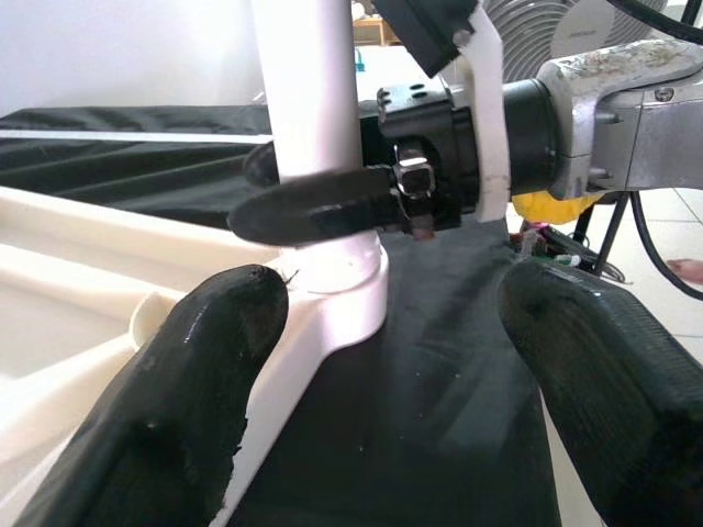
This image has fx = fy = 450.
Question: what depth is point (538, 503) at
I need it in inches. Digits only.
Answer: 8

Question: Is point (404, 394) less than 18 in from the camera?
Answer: Yes

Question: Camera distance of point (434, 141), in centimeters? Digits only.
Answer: 17

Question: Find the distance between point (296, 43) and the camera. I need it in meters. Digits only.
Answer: 0.16

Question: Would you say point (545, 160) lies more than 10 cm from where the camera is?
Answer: Yes

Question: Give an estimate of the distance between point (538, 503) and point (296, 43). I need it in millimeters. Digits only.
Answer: 217

